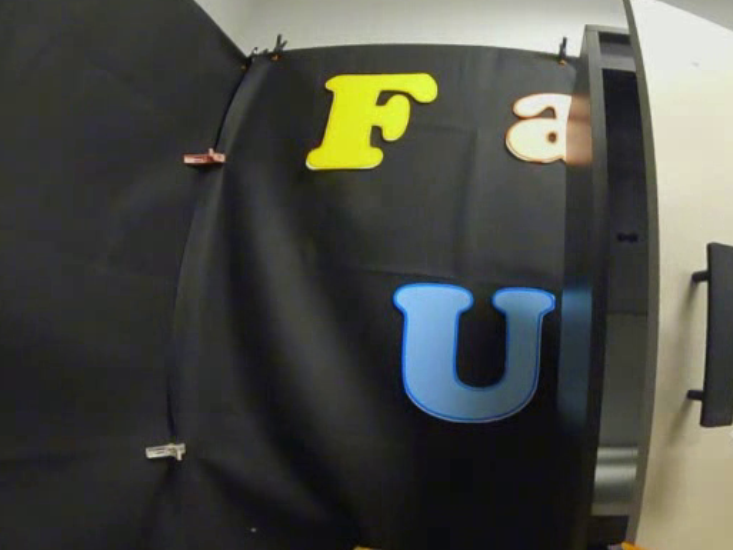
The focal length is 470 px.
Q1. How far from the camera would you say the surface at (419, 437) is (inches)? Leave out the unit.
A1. 33.2

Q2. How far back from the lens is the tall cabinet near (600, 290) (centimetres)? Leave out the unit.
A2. 37.8

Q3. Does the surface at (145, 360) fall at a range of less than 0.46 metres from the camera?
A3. No

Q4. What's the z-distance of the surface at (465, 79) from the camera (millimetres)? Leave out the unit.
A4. 995

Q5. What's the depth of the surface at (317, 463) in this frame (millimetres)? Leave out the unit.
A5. 894

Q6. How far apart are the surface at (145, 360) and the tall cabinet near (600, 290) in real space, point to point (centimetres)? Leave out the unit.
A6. 85.4

